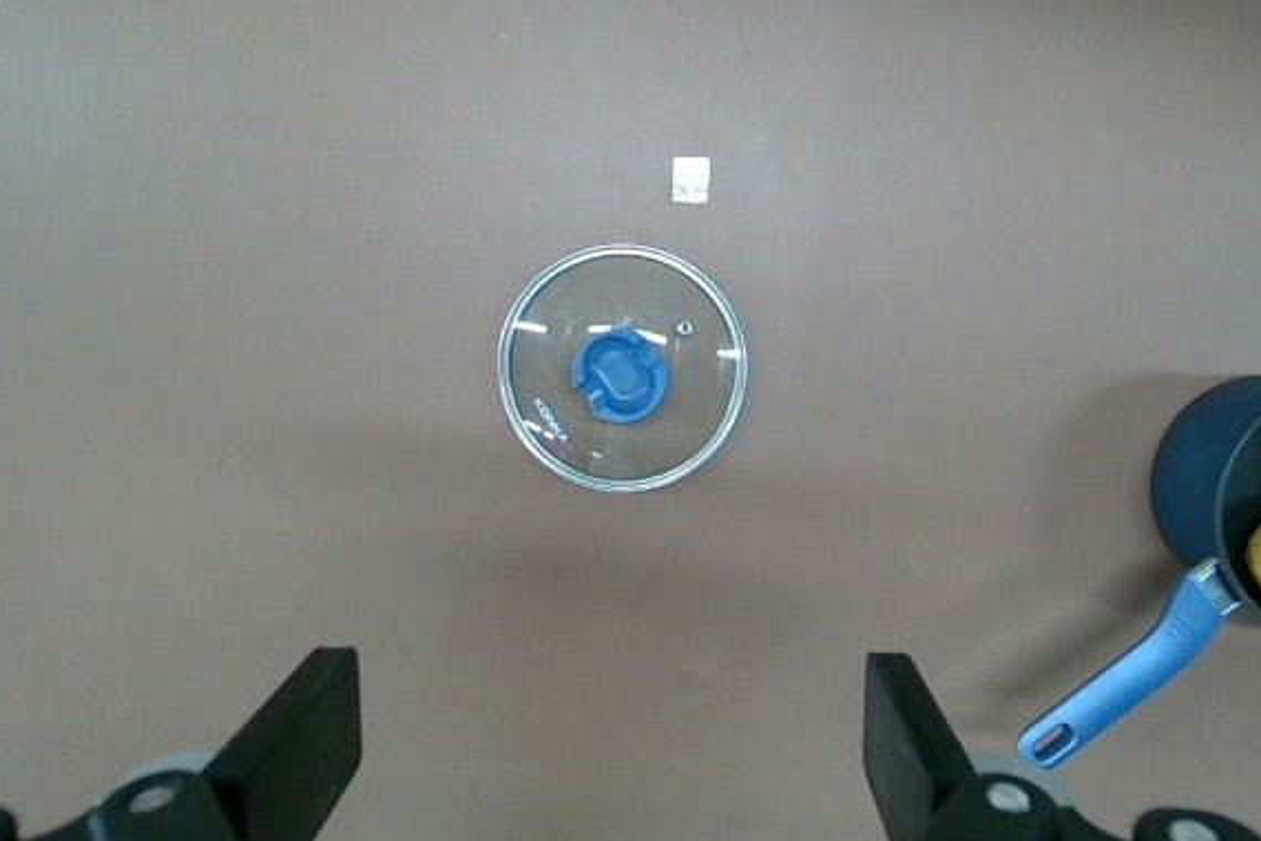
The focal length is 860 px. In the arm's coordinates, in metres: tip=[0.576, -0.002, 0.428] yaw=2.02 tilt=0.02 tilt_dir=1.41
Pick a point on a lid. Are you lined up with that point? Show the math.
Lid: pixel (622, 370)
Where the gripper would land: (646, 382)
Gap right in the picture ≈ -0.015 m
Gap up in the picture ≈ 0.007 m
Picture right, in the arm's axes = (cos(yaw), sin(yaw)) = (cos(2.02), sin(2.02)) = (-0.434, 0.901)
Picture up, in the arm's axes = (-sin(yaw), cos(yaw)) = (-0.901, -0.434)
Move = gap right * picture right + gap up * picture up = -0.015 * (-0.434, 0.901) + 0.007 * (-0.901, -0.434) = (0.000, -0.017) m
Goal = tip + move = (0.576, -0.002) + (0.000, -0.017) = (0.576, -0.019) m
Distance to move = sqrt(0.000^2 + (-0.017)^2) = 0.017 m
Lined up (within 0.02 m)? 0.017 < 0.02, so yes
